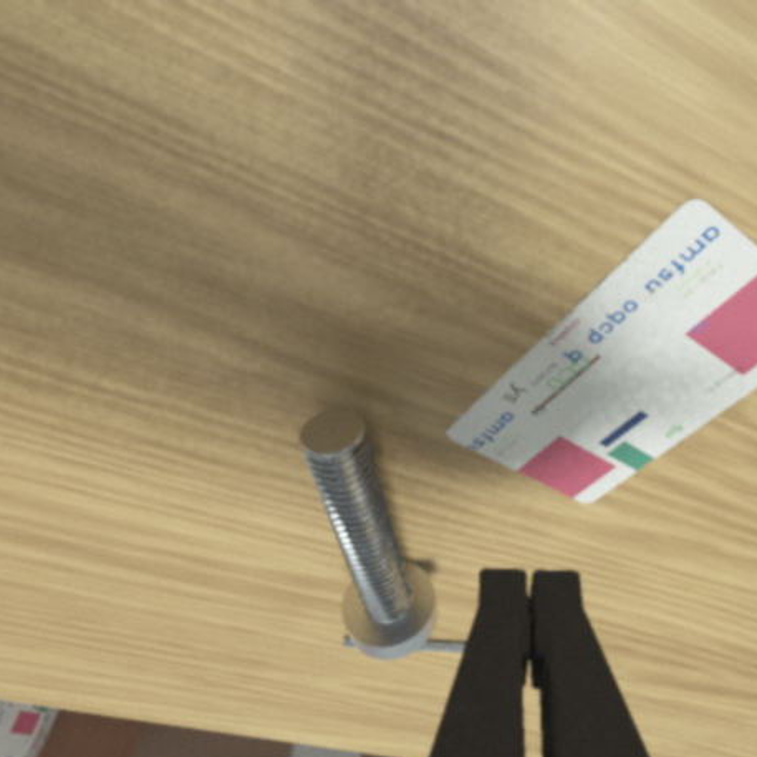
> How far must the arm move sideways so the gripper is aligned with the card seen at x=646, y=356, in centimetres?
3 right
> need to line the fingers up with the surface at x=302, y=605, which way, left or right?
left
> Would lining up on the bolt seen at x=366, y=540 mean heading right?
no
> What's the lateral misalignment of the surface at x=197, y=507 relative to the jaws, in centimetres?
10 left
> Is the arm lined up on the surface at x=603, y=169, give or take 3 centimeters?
no
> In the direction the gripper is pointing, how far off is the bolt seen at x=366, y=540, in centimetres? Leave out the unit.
3
